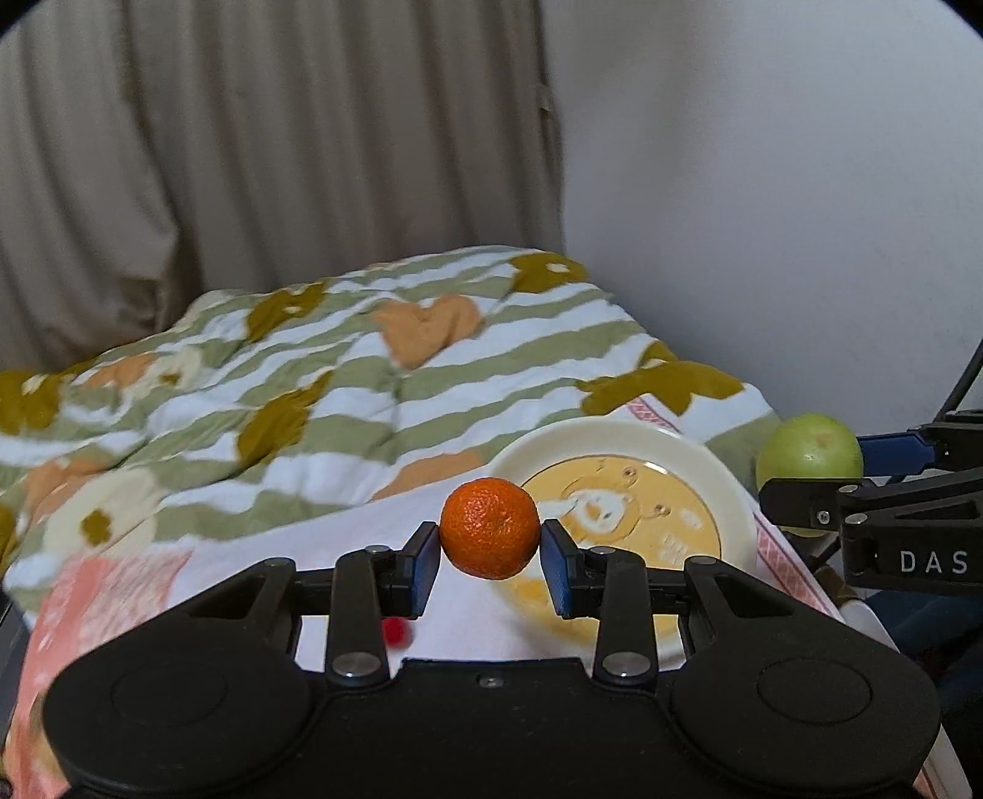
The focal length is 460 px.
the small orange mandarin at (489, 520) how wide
Approx. 3.1 cm

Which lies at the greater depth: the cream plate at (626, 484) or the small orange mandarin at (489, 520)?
The cream plate

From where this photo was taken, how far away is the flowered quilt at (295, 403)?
Approx. 73.0 cm

